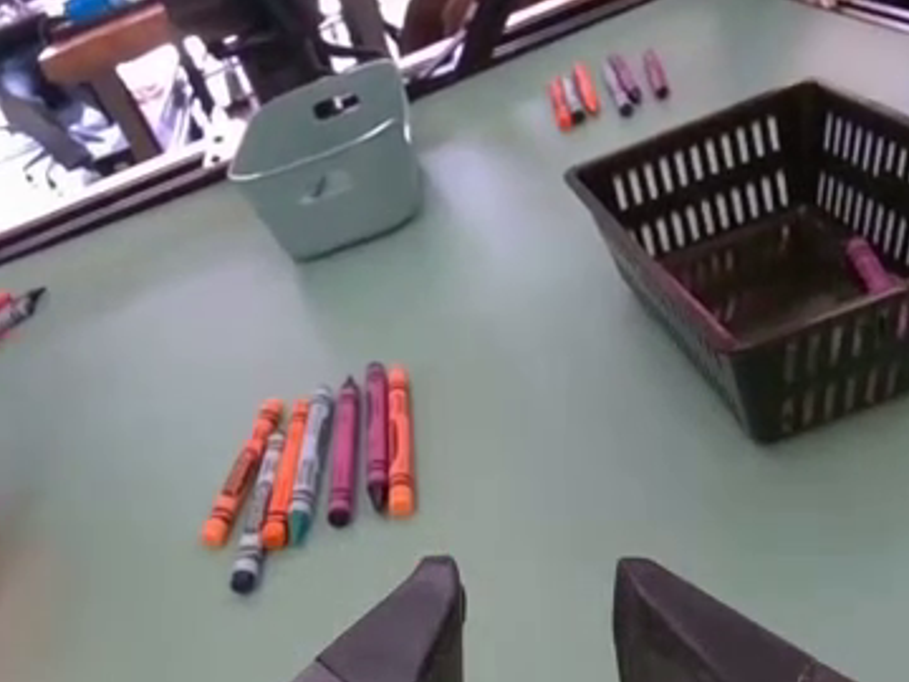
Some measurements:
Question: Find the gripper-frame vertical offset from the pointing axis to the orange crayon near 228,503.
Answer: For the arm to point straight at the orange crayon near 228,503, its up/down shift in the gripper's frame is 0.069 m down.

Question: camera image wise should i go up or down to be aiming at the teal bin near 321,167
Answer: To point right at the teal bin, the image-frame shift for the gripper is up.

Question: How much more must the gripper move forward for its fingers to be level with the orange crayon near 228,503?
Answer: The gripper's remaining advance to be level with the orange crayon near 228,503 is 0.194 m.

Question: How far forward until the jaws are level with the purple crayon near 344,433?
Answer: The along-axis distance from the fingertips to the purple crayon near 344,433 works out to 0.217 m.

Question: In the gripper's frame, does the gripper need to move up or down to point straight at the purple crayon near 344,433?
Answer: In gripper coordinates, the vertical direction toward the purple crayon near 344,433 is down.

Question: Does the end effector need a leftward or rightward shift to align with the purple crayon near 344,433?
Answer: The lateral correction needed for the purple crayon near 344,433 is to the left.

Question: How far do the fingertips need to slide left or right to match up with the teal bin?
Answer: Laterally, the teal bin lies away from the gripper tips by 0.087 m left.

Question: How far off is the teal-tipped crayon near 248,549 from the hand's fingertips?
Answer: The teal-tipped crayon near 248,549 sits 0.204 m from the gripper's fingertips.

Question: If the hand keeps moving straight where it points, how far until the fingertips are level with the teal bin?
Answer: In the pointing direction, the distance still to close between the jaws and the teal bin is 0.371 m.

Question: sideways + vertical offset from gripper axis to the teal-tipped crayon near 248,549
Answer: In the end effector's frame, pointing the fingers straight at the teal-tipped crayon near 248,549 calls for a shift of 0.088 m left and 0.076 m down.

